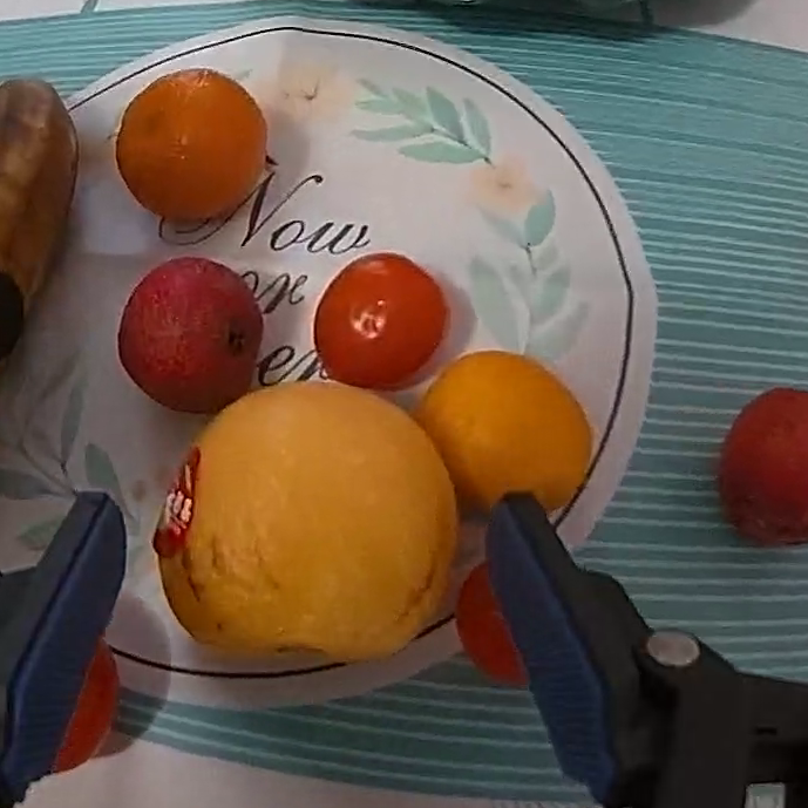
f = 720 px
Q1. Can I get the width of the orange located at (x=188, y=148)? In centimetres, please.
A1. 3.9 centimetres.

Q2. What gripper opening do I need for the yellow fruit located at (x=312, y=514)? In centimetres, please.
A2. 4.9 centimetres.

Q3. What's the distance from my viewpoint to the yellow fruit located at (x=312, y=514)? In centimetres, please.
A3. 10.8 centimetres.

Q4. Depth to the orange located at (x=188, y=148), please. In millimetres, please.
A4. 170 millimetres.

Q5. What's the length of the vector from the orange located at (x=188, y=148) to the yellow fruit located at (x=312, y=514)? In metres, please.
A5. 0.099 metres.

